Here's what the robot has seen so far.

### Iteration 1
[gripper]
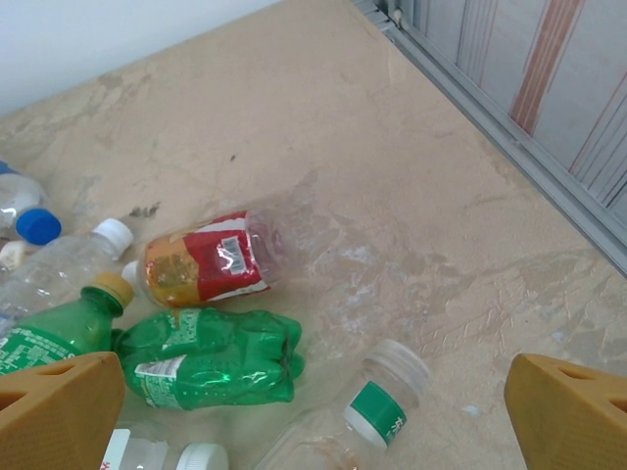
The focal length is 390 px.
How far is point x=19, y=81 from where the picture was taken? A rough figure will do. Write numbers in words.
Fifty centimetres.

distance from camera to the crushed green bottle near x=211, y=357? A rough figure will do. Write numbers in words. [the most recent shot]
Twenty-four centimetres.


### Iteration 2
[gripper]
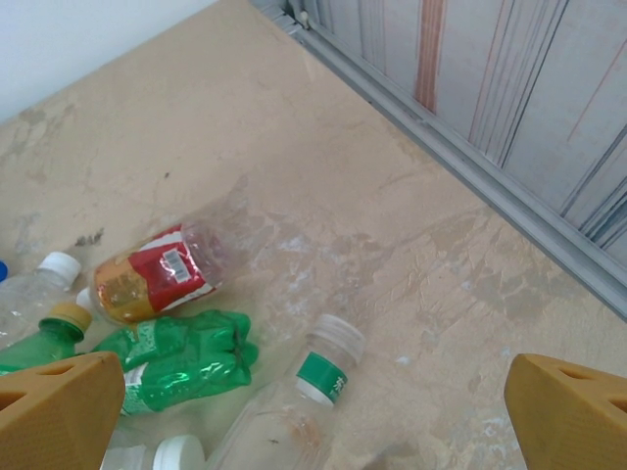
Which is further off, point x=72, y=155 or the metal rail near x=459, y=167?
Point x=72, y=155.

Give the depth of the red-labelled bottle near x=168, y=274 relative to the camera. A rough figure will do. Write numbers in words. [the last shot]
Twenty-eight centimetres.


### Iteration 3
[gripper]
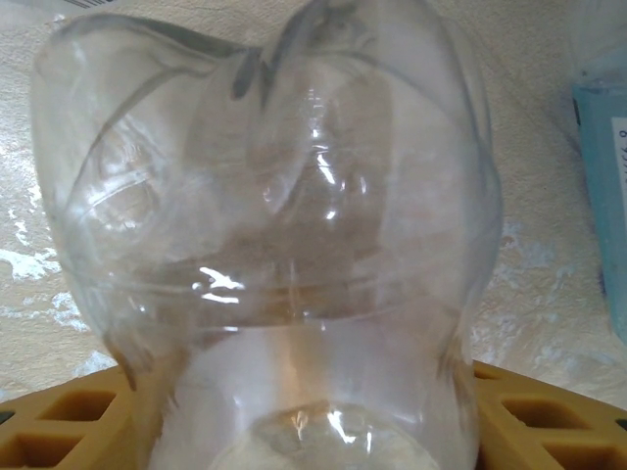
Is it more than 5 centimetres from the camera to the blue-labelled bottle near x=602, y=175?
Yes.

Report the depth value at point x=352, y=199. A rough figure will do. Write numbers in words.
Nine centimetres.


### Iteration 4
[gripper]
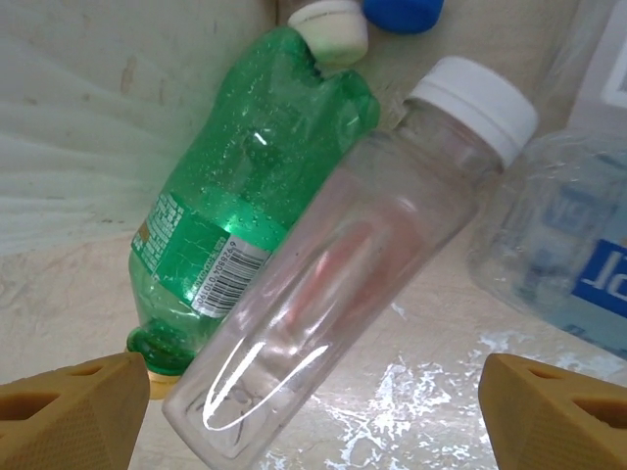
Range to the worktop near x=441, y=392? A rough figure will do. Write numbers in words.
Seventeen centimetres.

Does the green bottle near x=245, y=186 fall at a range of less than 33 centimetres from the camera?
Yes.


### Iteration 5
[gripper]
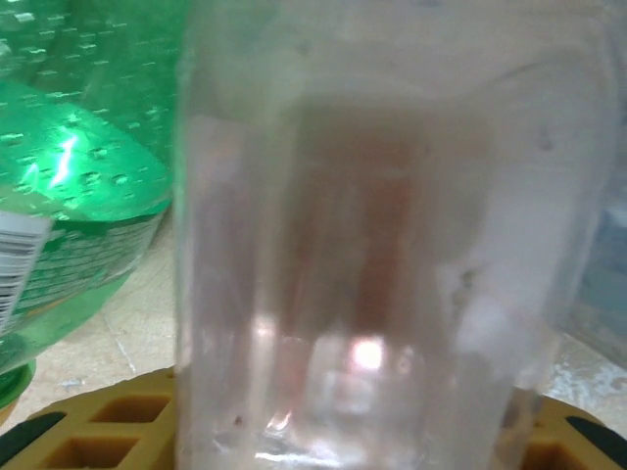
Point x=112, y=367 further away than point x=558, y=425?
Yes.

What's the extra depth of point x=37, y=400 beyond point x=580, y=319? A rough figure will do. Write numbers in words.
Five centimetres.


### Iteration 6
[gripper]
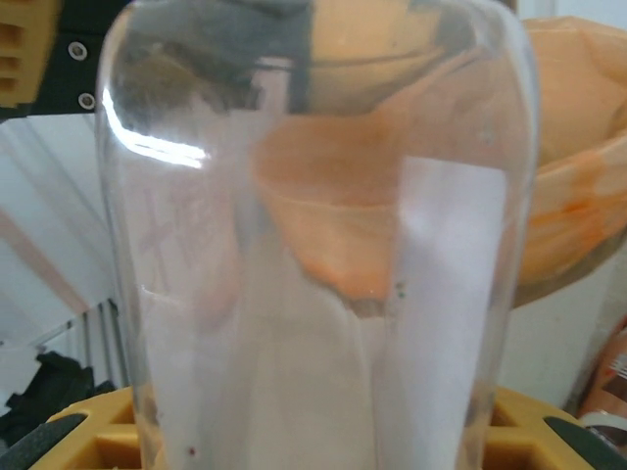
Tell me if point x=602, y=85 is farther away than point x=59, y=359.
No.

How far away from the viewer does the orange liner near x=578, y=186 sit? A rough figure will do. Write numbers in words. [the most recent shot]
Sixteen centimetres.

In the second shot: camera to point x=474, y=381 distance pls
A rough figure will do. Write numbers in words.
Twenty-six centimetres.

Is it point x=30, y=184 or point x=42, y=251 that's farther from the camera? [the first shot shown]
Point x=30, y=184.

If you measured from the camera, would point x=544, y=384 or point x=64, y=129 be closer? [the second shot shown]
Point x=544, y=384.

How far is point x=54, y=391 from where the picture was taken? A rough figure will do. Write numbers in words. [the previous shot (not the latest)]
Fourteen centimetres.

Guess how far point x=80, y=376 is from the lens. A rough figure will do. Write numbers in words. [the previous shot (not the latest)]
Thirteen centimetres.

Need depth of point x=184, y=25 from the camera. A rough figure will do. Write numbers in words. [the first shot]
Fifty-two centimetres.

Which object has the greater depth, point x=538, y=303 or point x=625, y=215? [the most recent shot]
Point x=538, y=303.

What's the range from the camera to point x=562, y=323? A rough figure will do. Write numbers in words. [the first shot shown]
Twenty-five centimetres.

